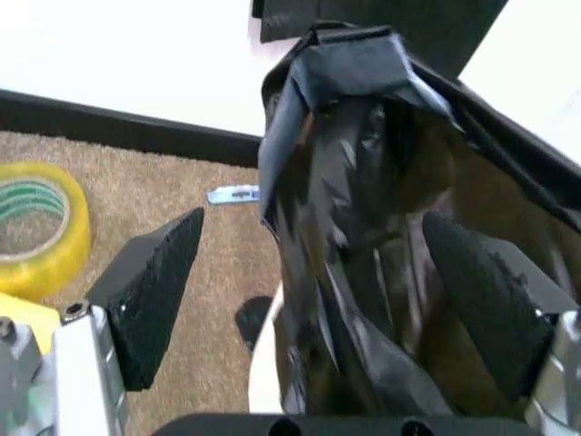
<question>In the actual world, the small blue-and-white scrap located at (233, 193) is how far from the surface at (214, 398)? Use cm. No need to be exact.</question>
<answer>24cm.</answer>
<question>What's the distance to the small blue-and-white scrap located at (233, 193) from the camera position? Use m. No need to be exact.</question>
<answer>0.49m.</answer>
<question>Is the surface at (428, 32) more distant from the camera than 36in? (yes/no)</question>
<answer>No.</answer>
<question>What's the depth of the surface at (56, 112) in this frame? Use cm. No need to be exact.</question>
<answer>40cm.</answer>
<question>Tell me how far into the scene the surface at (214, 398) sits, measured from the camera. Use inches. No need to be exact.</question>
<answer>14in.</answer>
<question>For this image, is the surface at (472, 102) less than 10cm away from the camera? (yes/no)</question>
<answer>No.</answer>
